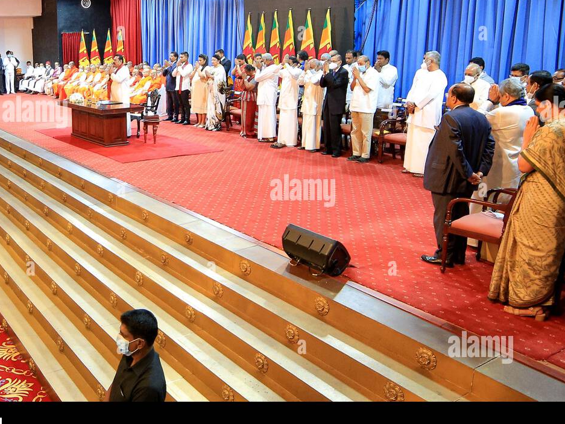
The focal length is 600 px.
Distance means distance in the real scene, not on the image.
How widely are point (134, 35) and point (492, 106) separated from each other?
13964mm

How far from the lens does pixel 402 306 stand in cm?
350

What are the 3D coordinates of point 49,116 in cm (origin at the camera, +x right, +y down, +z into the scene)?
(-515, -210, 1339)

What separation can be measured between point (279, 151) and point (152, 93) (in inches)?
127

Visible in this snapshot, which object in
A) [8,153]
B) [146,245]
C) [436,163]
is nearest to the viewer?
[436,163]

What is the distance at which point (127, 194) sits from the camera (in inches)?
243

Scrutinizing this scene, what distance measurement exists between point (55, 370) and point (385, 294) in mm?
2474

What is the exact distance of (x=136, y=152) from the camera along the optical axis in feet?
28.4

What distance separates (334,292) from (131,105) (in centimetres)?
698

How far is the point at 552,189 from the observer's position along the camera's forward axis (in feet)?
10.5

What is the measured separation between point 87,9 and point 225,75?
10258 millimetres

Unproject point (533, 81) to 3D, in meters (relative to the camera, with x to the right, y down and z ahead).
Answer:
(1.82, -0.95, 4.28)

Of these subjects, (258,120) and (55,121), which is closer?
(258,120)

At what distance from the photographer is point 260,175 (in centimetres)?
715

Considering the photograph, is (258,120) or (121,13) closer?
(258,120)

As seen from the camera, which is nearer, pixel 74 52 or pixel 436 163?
pixel 436 163

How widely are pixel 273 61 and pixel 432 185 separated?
21.7 feet

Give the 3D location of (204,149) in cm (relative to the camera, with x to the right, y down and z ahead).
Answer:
(-116, -92, 893)

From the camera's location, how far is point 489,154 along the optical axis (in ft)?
13.6

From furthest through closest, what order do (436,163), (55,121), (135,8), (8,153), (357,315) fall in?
(135,8), (55,121), (8,153), (436,163), (357,315)

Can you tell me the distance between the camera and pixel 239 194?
6224 mm

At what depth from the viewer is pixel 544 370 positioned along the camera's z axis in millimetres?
2760

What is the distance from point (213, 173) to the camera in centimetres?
727
